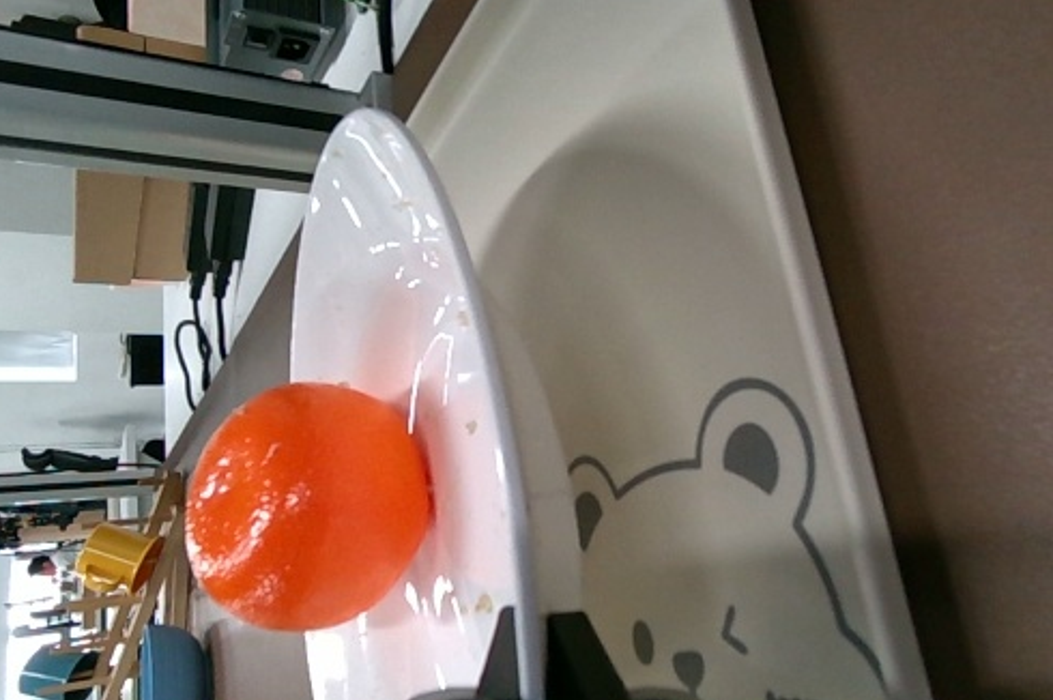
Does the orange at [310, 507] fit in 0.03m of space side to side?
No

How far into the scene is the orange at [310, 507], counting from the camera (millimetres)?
About 231mm

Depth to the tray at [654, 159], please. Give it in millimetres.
About 209mm

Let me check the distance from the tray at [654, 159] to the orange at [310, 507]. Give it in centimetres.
About 13cm

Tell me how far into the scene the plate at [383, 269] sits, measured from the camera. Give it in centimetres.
About 25cm

